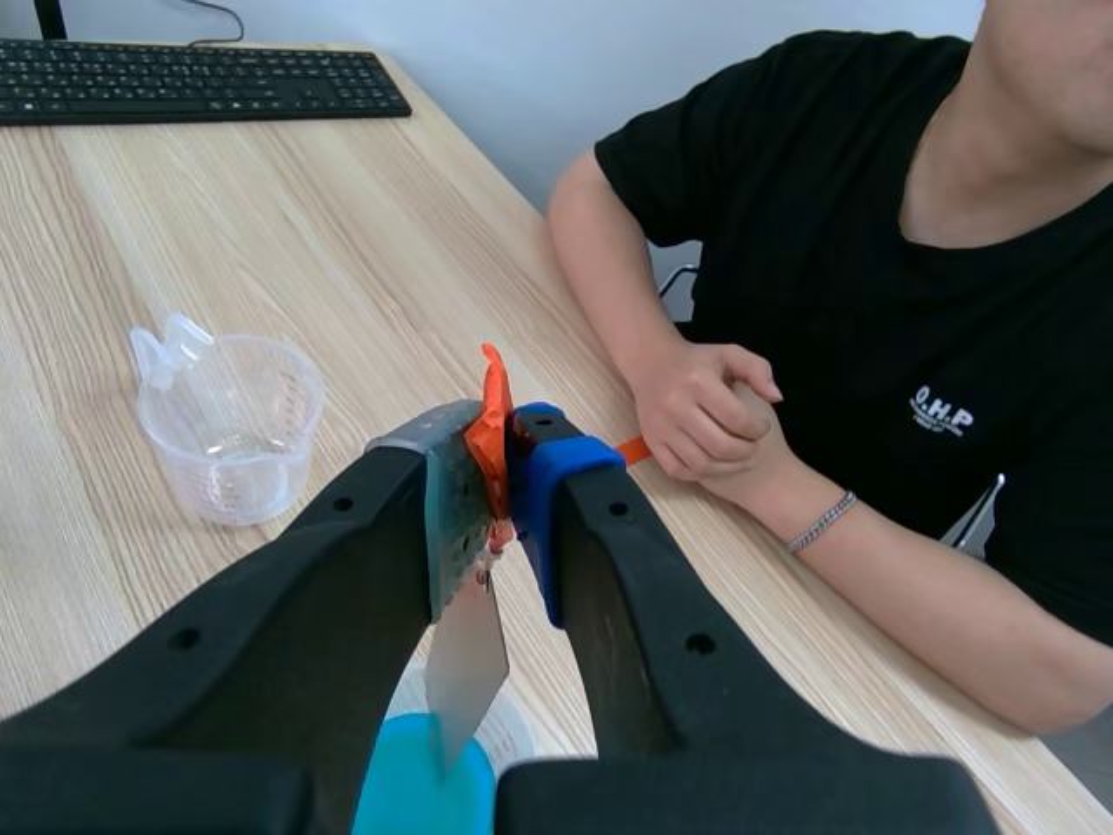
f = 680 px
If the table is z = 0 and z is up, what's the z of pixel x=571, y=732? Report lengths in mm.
Its height is 0mm.

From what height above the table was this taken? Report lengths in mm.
It's 401mm up.

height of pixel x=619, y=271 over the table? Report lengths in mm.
Its height is 53mm.

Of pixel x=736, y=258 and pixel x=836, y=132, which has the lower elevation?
Pixel x=736, y=258 is lower.

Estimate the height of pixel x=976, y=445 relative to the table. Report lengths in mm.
It's 99mm up.

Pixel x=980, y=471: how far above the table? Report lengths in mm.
It's 79mm up.

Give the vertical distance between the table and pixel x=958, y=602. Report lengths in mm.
It's 57mm up.

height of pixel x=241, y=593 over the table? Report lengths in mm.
Its height is 330mm.

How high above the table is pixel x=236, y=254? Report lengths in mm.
It's 0mm up.

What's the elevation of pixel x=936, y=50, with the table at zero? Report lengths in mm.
It's 292mm up.

